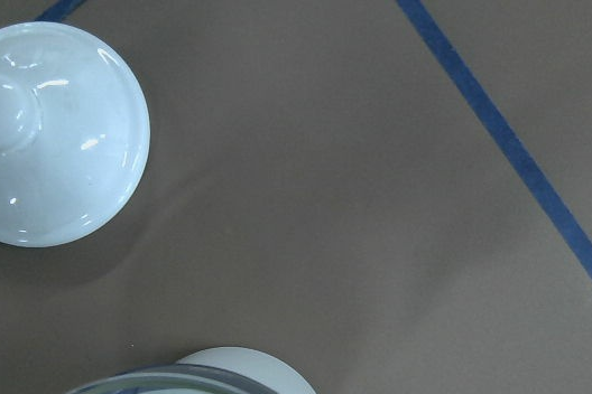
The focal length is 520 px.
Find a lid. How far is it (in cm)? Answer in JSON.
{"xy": [44, 128], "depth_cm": 22.0}
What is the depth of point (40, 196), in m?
0.228
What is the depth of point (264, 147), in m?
0.249
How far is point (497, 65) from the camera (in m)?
0.246
